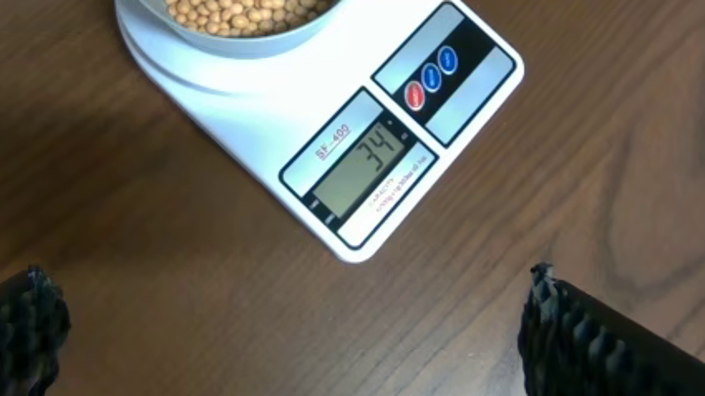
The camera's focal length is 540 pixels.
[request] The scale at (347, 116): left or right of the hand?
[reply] right
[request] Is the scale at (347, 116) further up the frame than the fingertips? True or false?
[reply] true
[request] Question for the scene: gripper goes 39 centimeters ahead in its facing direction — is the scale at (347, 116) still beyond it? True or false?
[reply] false
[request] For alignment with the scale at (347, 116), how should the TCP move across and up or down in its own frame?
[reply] 2.6 centimeters to the right / 5.1 centimeters down
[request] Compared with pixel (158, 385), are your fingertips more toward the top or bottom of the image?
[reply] top
